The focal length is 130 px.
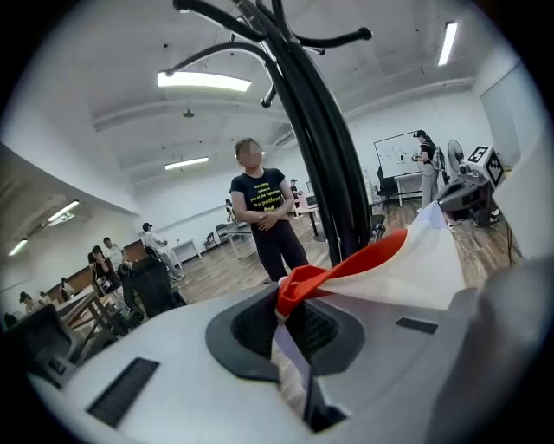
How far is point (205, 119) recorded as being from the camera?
2.304 metres

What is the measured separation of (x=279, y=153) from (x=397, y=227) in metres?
5.049

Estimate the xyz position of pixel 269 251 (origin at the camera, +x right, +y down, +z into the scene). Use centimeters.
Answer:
(-6.5, 25.1, 108.2)

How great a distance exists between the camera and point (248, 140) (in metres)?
0.877

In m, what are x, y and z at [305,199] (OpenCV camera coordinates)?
(0.518, -0.406, 2.299)

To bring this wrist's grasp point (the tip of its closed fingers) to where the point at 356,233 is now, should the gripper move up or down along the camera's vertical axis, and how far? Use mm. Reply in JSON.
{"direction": "up", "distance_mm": 40}

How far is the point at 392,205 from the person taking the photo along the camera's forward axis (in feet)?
9.324

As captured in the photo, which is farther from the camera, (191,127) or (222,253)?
(222,253)

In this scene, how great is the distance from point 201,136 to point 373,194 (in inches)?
202.97

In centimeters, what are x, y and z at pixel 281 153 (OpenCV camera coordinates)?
(19.0, -292.3, 518.0)

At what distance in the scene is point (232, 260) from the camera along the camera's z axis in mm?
3046

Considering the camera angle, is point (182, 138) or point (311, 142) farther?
point (182, 138)

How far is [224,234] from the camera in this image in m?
4.784

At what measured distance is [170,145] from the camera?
98.68 inches

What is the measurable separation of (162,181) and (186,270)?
2.930 metres

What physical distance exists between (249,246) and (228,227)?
5.122 ft

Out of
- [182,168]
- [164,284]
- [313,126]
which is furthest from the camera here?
[182,168]

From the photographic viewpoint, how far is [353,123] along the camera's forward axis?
2.997 meters

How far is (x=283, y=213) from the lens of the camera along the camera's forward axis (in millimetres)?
1014

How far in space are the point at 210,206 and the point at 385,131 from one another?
606.9 cm

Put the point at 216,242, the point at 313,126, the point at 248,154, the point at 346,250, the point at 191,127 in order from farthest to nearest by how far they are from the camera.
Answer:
the point at 216,242 > the point at 191,127 > the point at 248,154 > the point at 346,250 > the point at 313,126

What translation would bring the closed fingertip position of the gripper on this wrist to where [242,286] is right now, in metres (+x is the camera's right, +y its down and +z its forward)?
(-0.554, 0.980, 1.790)

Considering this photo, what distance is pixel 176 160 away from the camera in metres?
3.092

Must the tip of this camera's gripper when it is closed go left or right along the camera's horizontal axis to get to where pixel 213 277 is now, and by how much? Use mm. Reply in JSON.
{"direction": "left", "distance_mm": 1337}

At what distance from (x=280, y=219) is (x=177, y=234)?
4287 mm

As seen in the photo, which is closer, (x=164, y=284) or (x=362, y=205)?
(x=362, y=205)

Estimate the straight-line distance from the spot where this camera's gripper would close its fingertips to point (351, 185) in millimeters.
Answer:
110
